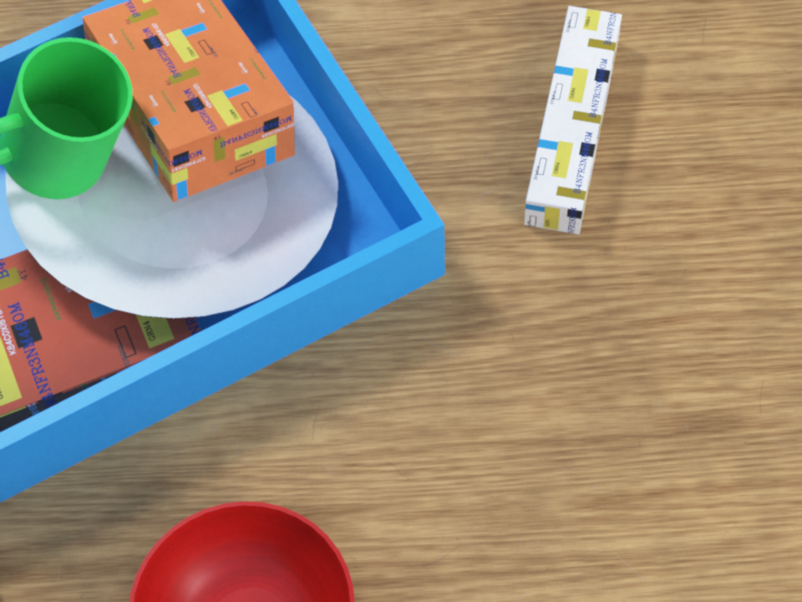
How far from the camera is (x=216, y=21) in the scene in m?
1.323

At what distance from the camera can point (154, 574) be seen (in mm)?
1182

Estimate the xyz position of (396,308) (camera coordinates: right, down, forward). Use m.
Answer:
(-0.003, 0.005, 1.310)

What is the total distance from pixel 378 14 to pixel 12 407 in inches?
17.22

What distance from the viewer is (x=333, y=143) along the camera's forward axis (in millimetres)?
1373

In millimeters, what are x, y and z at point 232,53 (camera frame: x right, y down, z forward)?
(-124, -182, 1303)

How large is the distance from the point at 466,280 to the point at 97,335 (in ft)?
0.897

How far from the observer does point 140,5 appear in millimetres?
1331

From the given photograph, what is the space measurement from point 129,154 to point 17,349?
176mm

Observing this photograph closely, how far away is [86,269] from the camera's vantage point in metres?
1.271

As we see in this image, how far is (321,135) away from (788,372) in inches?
15.43

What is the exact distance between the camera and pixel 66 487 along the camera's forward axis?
1.253 m

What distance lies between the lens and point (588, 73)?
4.445 feet

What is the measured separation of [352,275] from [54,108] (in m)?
0.269

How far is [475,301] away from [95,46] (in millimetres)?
330

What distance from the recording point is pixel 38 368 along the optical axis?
1266mm

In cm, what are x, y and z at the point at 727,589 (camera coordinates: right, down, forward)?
(22.1, 19.5, 120.5)

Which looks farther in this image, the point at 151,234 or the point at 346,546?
the point at 151,234

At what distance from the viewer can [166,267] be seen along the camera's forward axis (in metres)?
1.291
